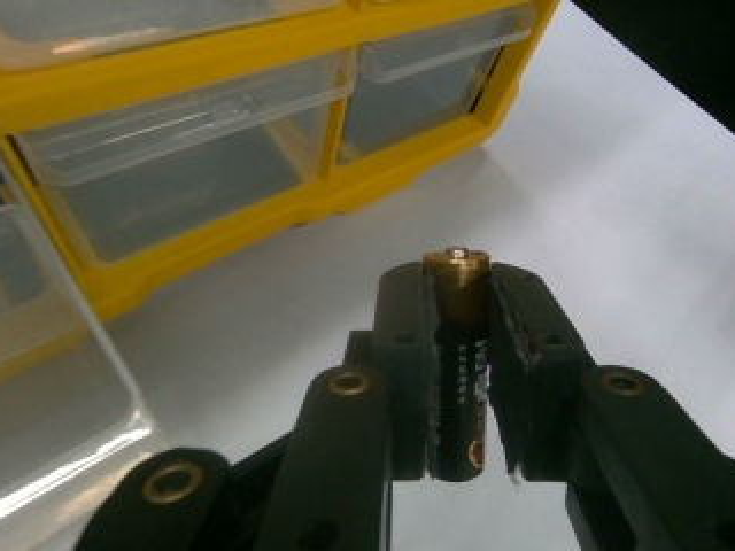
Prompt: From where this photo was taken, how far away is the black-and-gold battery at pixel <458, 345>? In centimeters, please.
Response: From the viewpoint of this photo, the black-and-gold battery at pixel <458, 345> is 9.1 cm away.

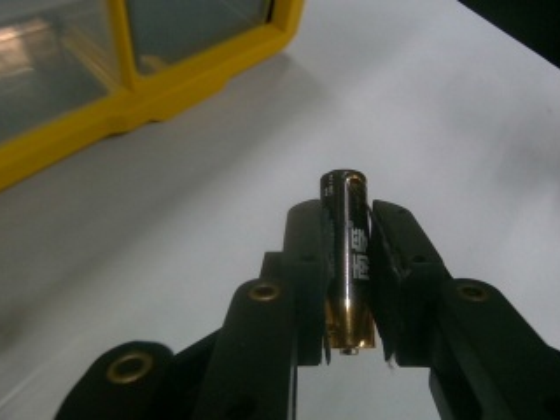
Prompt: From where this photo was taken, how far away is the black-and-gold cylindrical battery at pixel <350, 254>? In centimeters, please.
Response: From the viewpoint of this photo, the black-and-gold cylindrical battery at pixel <350, 254> is 8.9 cm away.

